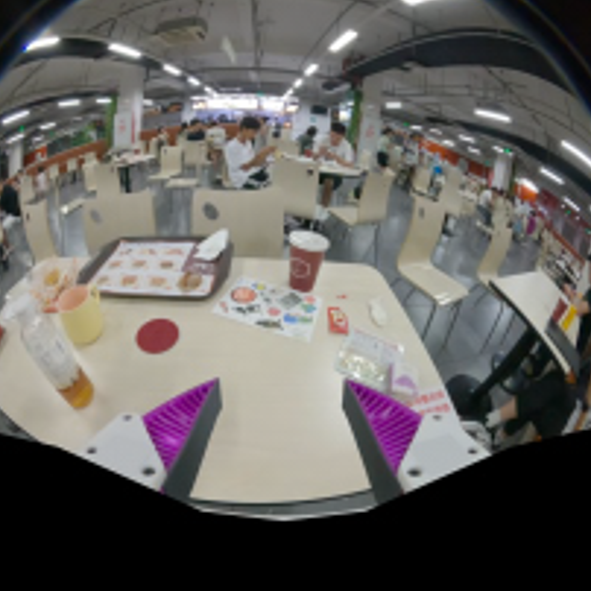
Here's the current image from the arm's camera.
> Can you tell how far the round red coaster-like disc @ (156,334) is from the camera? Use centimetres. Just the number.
43.7
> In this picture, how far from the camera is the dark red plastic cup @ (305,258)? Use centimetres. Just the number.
55.4
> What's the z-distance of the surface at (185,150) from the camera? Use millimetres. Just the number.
3188
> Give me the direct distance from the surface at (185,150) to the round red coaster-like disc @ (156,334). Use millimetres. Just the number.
3841
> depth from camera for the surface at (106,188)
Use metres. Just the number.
1.692
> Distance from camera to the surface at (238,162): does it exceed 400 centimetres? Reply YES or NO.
NO
